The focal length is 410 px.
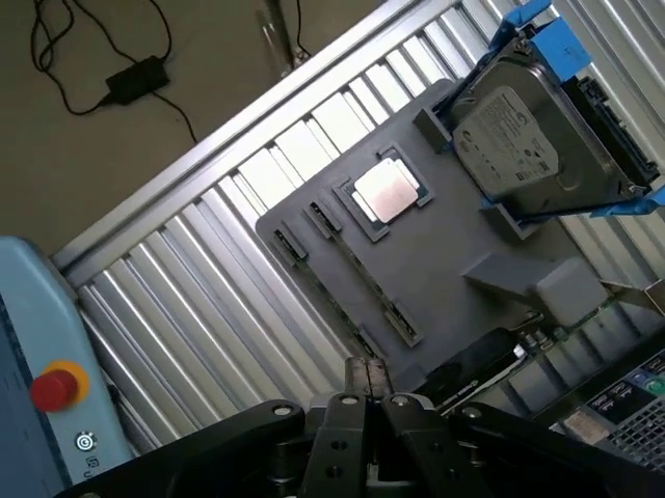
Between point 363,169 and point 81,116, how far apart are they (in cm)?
119.7

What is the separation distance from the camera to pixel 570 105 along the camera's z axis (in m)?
0.195

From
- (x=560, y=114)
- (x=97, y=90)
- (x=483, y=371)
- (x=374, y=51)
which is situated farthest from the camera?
(x=97, y=90)

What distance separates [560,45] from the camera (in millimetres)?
188

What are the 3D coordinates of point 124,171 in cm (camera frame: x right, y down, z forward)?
(-61.4, -24.4, 120.3)

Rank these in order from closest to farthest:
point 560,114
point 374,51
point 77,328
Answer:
1. point 560,114
2. point 77,328
3. point 374,51

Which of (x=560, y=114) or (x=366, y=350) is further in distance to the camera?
(x=366, y=350)

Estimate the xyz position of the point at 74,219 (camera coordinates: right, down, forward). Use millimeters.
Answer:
(-770, -103, 1213)

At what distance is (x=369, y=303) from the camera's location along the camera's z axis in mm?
348

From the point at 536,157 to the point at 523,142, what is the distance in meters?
0.012

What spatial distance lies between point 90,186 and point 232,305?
42.75 inches

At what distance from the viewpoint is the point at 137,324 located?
1.179ft

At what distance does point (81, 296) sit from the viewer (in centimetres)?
35.8

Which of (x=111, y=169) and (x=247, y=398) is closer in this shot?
(x=247, y=398)

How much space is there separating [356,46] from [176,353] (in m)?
0.311

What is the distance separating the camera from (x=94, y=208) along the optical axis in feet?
3.971

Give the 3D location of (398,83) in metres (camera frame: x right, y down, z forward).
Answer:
(0.057, -0.147, 0.350)

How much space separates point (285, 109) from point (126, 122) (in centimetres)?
104.9

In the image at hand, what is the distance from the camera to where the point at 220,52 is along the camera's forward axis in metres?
1.177

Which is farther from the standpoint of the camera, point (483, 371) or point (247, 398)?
point (247, 398)

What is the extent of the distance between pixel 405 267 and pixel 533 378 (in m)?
0.152

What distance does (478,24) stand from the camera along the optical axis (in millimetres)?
348

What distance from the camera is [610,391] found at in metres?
0.331
